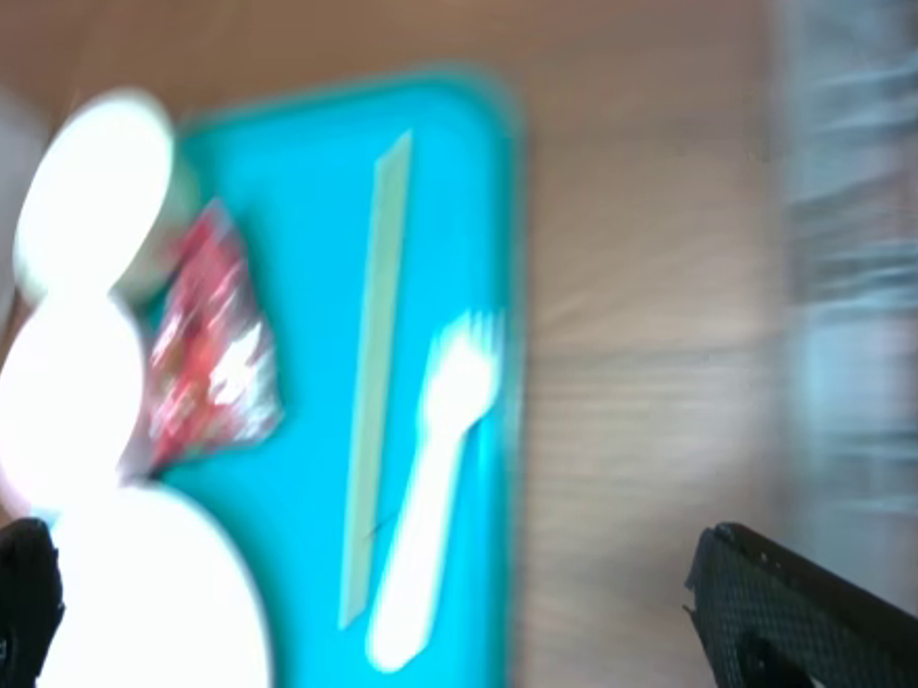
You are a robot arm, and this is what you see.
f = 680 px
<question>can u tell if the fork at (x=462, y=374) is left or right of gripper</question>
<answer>Right</answer>
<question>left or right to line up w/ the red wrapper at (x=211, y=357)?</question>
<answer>Left</answer>
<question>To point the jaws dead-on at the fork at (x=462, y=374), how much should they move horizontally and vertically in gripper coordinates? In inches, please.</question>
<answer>1.5 inches right and 3.5 inches down</answer>
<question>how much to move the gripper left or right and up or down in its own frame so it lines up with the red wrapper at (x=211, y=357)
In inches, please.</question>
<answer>3.5 inches left and 4.1 inches down</answer>
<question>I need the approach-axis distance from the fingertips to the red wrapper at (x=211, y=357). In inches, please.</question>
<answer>9.8 inches</answer>
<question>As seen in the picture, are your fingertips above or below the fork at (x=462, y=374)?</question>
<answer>Below</answer>
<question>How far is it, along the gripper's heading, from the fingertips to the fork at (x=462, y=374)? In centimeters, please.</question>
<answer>20.6 centimeters</answer>
